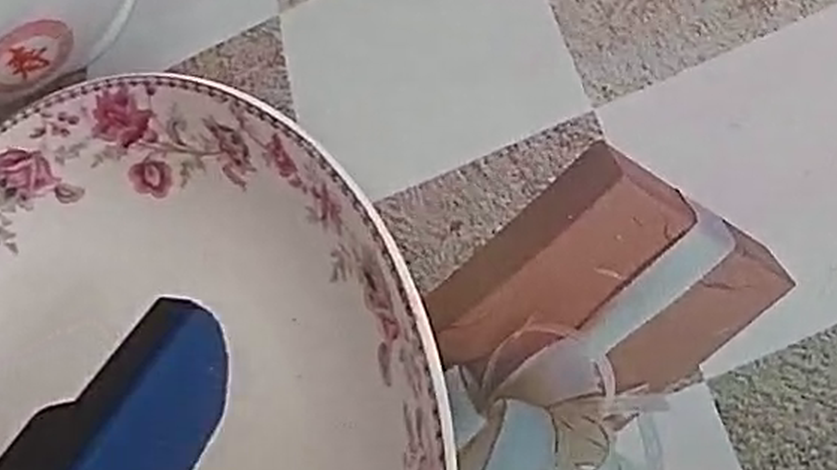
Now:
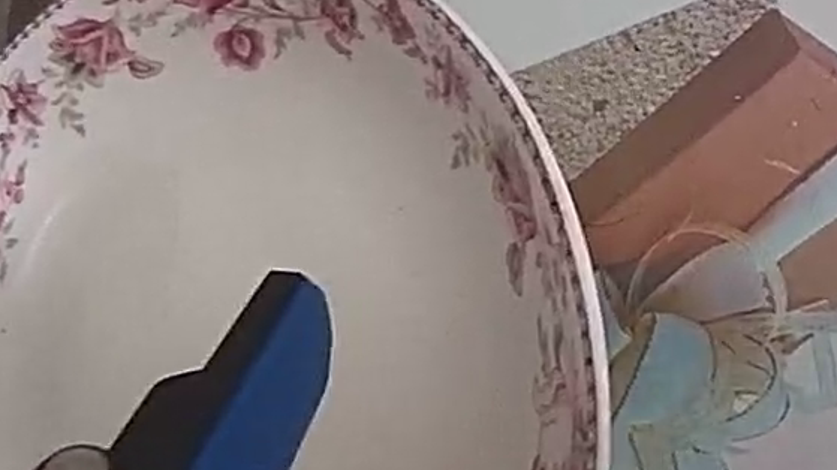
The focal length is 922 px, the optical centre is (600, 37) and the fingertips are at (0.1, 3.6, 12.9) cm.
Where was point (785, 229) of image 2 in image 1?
[612, 326]
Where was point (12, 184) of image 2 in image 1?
out of view
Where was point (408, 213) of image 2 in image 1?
[296, 320]
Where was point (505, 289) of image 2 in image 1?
[377, 381]
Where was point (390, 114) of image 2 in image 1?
[278, 236]
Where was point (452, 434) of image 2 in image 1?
out of view
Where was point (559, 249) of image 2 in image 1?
[414, 345]
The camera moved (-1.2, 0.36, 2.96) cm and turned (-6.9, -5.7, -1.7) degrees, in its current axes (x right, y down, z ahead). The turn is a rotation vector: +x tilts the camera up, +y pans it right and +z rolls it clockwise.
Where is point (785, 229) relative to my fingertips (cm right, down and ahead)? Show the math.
In image 1: (612, 326)
Lens distortion: small
Without the rotation = (612, 326) rotated by (6.9, 5.7, 1.7) degrees = (696, 211)
Parallax in x = 696 - 785 = -89 px
Pixels from centre = 696 - 600 = 96 px
Depth = (focal length * move right - pixels from centre * move ahead) / parallax = (922 * (-1.2) - 96 * 2.96) / (-89) = (-1106.4 - 284.16) / (-89) = -1390.56 / (-89) = 15.6 cm
Right of the camera = (x - centre x) * depth / focal length = (785 - 600) * 15.6 / 922 = 3.1 cm
Down from the camera = (y - centre y) * depth / focal length = (229 - 37) * 15.6 / 922 = 3.2 cm
Offset = (right, down, depth) - fingertips = (3.1, 3.2, 15.6) - (0.1, 3.6, 12.9) = (3.0, -0.4, 2.7) cm
Would closing now pinch that exact spot? no
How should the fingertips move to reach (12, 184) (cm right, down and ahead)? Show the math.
In image 1: out of view, so can't triangulate
Depth ≈ 18.6 cm
Right of the camera ≈ -14.1 cm
Down from the camera ≈ 3.5 cm
Offset = (right, down, depth) - fingertips = (-14.1, 3.5, 18.6) - (0.1, 3.6, 12.9) = (-14.2, -0.1, 5.7) cm
Would closing now pinch that exact spot? no
